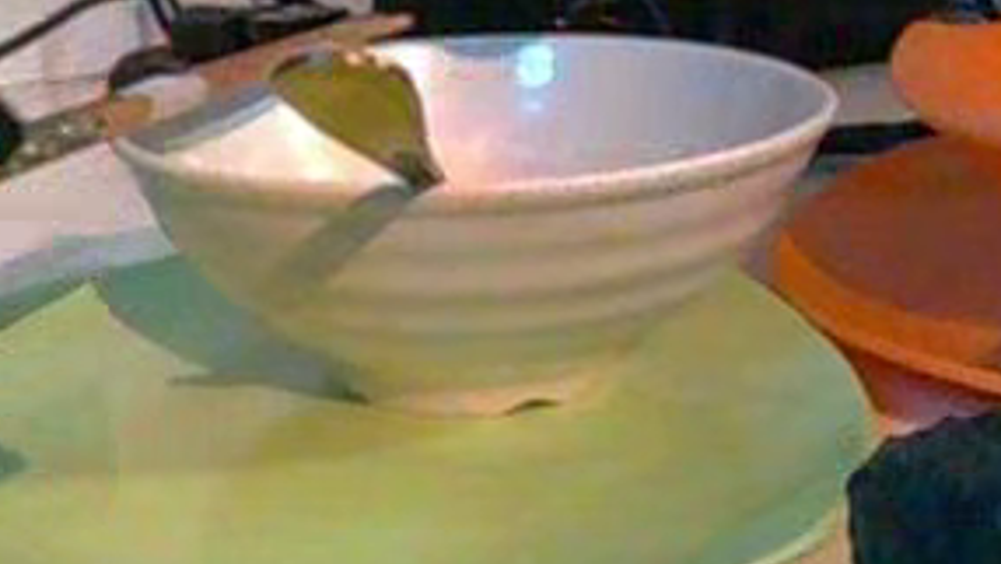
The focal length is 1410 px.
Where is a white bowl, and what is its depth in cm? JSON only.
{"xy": [481, 253], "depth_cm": 26.2}
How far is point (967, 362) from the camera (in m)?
0.32
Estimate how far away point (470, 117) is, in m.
0.38
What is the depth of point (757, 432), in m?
0.28
